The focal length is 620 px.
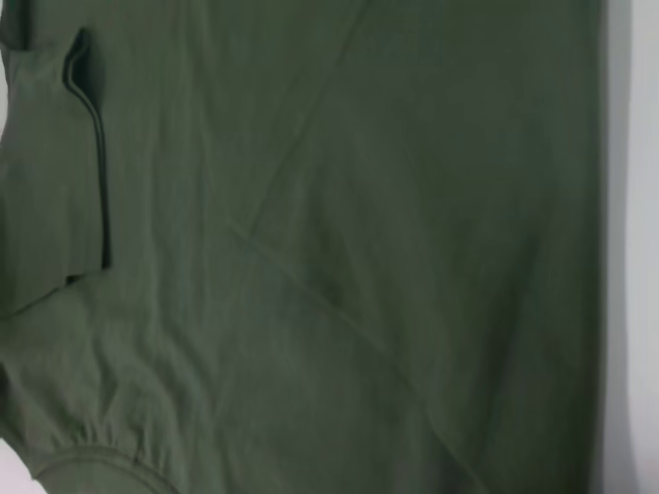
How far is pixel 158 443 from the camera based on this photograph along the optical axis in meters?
0.32

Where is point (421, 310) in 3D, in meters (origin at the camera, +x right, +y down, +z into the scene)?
(0.032, 0.023, 0.229)

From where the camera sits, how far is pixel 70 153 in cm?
42.0

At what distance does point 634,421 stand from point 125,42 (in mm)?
353

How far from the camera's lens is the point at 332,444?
252 millimetres

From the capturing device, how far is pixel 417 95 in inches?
9.48

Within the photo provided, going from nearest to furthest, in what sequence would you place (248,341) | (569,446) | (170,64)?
(569,446), (248,341), (170,64)

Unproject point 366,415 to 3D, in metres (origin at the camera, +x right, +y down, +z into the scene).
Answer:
(0.012, 0.064, 0.242)

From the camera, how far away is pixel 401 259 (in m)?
0.24

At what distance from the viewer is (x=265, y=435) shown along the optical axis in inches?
10.86

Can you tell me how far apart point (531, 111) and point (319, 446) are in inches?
6.00

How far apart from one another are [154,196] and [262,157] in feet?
0.29

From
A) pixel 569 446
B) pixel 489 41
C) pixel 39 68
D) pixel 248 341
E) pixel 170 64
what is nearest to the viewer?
pixel 569 446

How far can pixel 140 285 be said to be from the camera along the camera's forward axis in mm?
352

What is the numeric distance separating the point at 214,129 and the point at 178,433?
156mm

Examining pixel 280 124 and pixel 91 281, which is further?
pixel 91 281

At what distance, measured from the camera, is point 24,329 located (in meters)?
0.44

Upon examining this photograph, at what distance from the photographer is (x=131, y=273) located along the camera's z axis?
36.0 centimetres

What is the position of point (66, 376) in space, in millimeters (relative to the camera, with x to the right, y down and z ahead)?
(-167, 79, 391)

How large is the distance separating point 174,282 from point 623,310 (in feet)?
0.74

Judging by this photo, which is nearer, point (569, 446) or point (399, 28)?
point (569, 446)

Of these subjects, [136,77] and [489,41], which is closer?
[489,41]

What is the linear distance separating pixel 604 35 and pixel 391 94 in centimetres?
8.1
